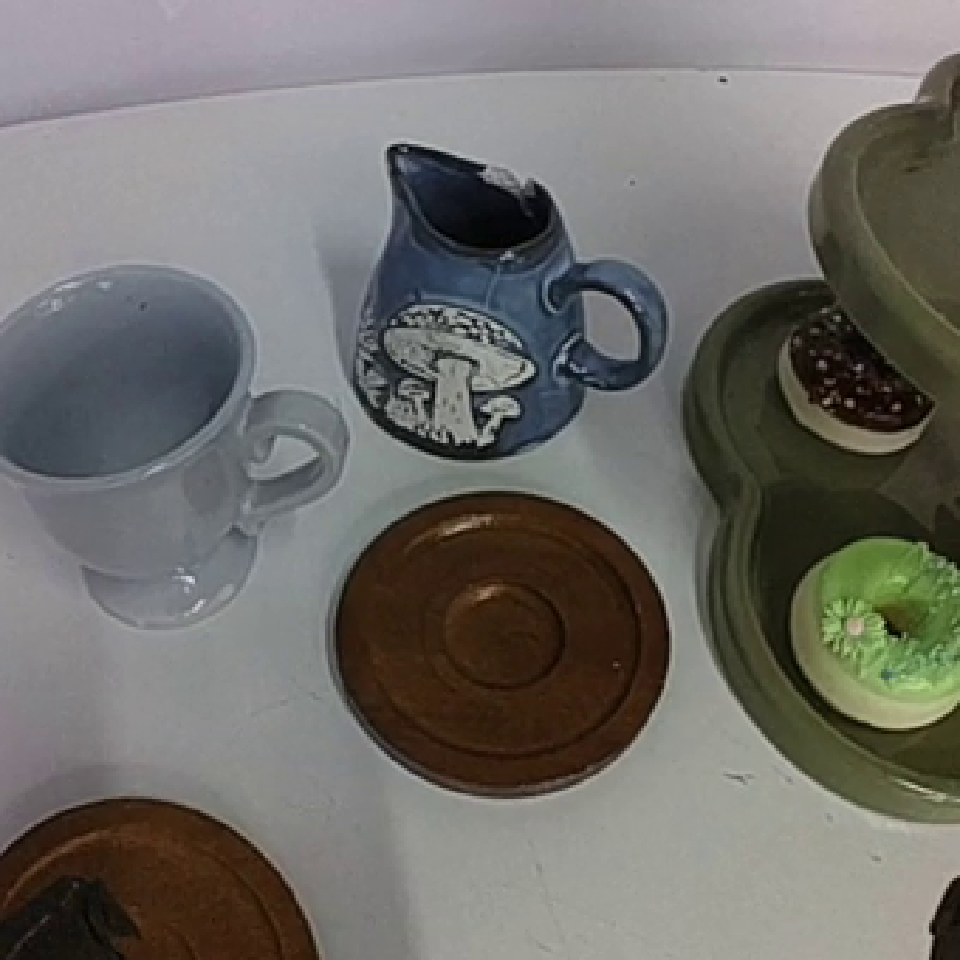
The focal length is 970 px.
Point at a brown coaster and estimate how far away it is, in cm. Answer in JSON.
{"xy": [501, 642], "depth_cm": 31.4}
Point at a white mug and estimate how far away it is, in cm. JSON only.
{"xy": [120, 433], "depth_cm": 30.6}
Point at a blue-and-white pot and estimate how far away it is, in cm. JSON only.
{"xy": [475, 340], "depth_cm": 33.3}
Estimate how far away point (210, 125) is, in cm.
49.8
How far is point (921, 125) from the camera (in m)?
0.288
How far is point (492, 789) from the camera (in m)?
0.279
